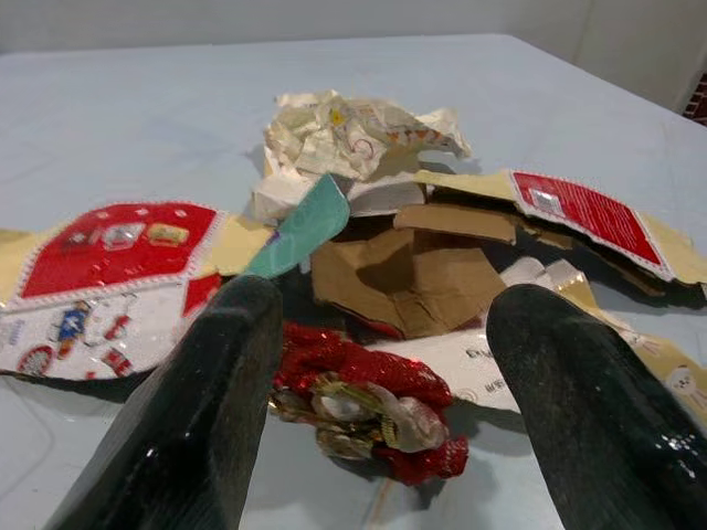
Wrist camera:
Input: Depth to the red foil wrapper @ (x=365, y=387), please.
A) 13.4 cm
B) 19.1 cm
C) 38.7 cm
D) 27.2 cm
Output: A
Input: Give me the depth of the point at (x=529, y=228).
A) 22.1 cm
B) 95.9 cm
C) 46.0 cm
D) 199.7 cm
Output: A
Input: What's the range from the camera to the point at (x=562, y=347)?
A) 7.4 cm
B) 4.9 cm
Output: A
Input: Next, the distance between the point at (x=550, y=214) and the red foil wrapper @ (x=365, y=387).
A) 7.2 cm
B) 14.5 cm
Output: B
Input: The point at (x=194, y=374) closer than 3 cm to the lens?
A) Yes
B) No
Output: B
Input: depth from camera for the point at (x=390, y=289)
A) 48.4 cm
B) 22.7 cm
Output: B
